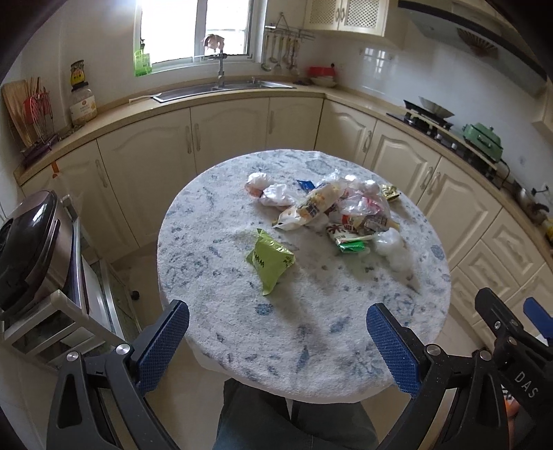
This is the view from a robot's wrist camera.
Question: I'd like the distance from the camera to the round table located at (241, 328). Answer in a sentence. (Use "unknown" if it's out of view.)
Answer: Relative to the camera, the round table located at (241, 328) sits at a depth of 9.6 inches.

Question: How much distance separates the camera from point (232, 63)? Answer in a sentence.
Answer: Judging by eye, point (232, 63) is 42.9 inches from the camera.

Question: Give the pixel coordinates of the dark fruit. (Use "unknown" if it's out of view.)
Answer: unknown

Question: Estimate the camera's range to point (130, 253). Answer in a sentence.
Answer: Relative to the camera, point (130, 253) sits at a depth of 40.8 inches.

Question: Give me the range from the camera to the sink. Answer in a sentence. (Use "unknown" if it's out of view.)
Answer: The z-distance from the camera to the sink is 40.6 inches.

